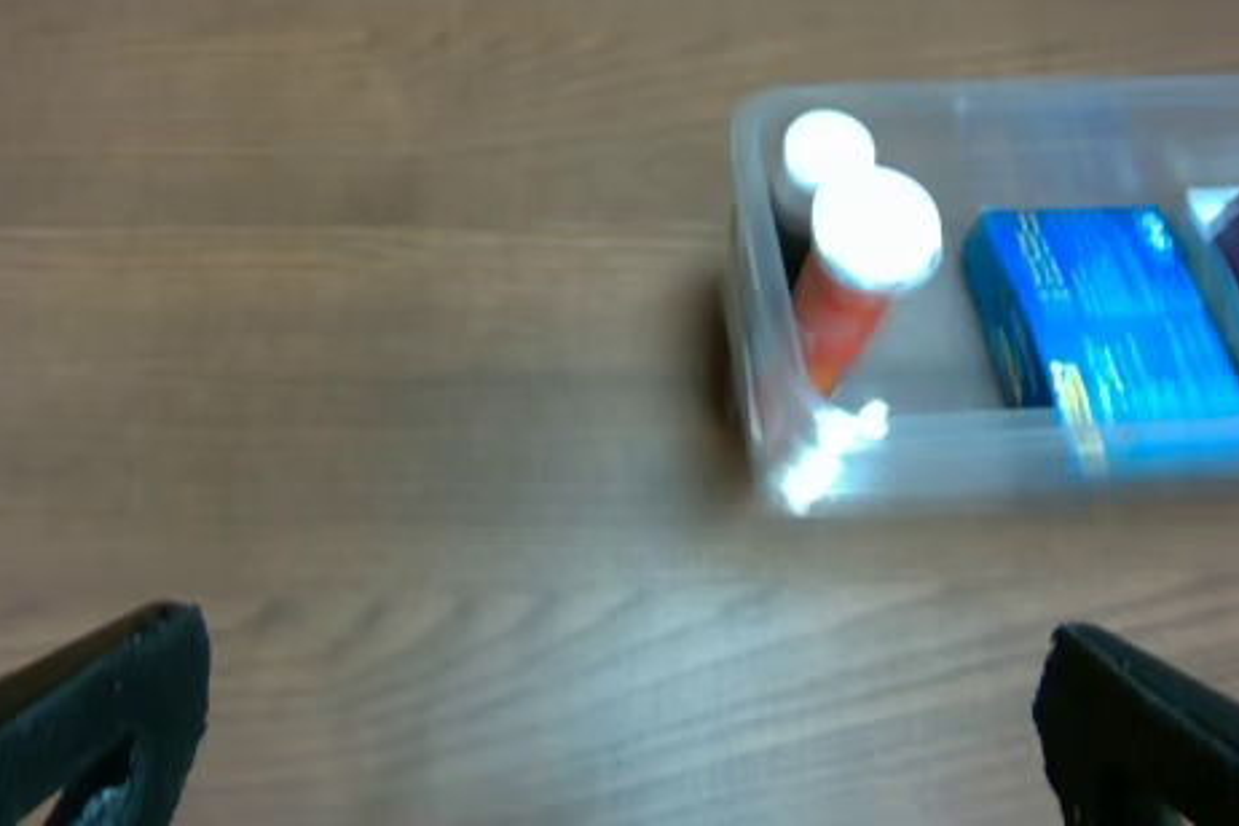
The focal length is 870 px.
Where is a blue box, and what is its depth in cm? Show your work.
Pixel: (1103, 331)
Endpoints: (996, 372), (1205, 305)
Span in the image = sqrt((1205 - 996)^2 + (372 - 305)^2) = 219 px
Physical span: about 8.7 cm
Depth = focal length * physical span / span in the image = 870 * 8.7 / 219 = 34.6 cm
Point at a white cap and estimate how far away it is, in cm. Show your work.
Pixel: (875, 210)
Endpoints: (813, 229), (939, 229)
Span in the image = 939 - 813 = 126 px
Physical span: about 3.3 cm
Depth = focal length * physical span / span in the image = 870 * 3.3 / 126 = 22.8 cm
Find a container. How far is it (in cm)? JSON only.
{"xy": [913, 446], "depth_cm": 24.9}
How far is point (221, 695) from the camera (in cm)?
29.3
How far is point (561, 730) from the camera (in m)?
0.295
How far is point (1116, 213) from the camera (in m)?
0.374
